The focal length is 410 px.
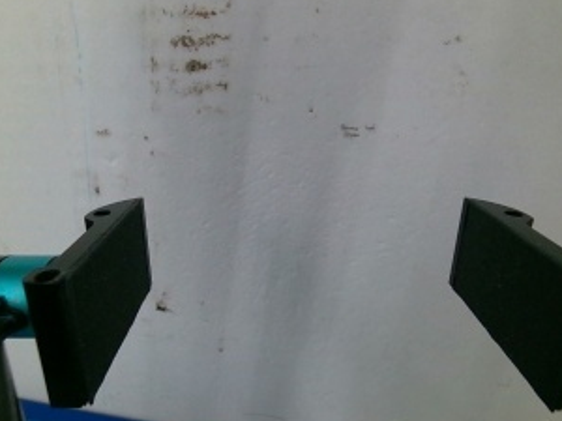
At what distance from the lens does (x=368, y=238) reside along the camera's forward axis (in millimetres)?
213

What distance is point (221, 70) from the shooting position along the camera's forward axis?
19.6 centimetres

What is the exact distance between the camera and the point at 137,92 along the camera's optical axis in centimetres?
20.2

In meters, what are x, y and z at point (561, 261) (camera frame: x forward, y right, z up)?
(0.074, 0.050, -0.009)

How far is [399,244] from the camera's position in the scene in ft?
0.70

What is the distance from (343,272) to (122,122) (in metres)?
0.14

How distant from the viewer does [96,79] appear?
0.663 feet

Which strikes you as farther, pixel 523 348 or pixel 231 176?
pixel 231 176

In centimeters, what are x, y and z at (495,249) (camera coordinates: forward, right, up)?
(9.1, 4.7, -0.9)

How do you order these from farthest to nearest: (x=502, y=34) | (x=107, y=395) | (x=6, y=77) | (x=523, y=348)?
(x=107, y=395)
(x=6, y=77)
(x=502, y=34)
(x=523, y=348)

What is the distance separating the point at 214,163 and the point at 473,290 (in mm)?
143

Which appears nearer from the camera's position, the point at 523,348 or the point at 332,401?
the point at 523,348

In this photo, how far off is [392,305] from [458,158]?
8.4 cm

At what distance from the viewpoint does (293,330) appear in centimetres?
23.2

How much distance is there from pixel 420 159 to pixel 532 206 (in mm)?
59

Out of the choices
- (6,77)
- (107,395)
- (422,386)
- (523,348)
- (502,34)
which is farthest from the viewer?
(107,395)

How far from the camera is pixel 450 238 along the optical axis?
21.0cm

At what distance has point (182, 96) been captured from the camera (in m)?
0.20

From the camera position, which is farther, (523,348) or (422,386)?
(422,386)

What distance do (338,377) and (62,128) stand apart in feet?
0.68

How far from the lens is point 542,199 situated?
7.86 inches

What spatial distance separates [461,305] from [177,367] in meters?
0.17

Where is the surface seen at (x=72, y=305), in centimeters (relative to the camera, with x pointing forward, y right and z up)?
(6.8, -3.6, -1.6)
